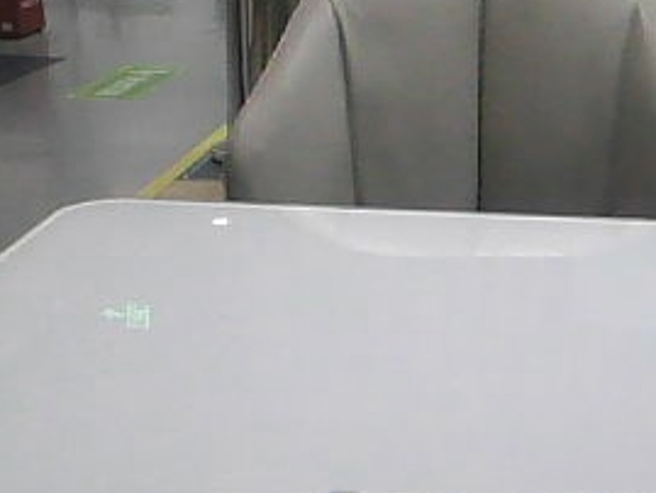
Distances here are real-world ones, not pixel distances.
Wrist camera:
How far is point column 120, row 438 away from point column 325, row 445? Answer: 9.6cm
Tell me the distance from the viewpoint to point column 649, row 140. Answer: 109.9cm
Distance of point column 120, row 438 from the lens? Answer: 57.5cm
nearer the camera? point column 630, row 3 or point column 325, row 445 Answer: point column 325, row 445
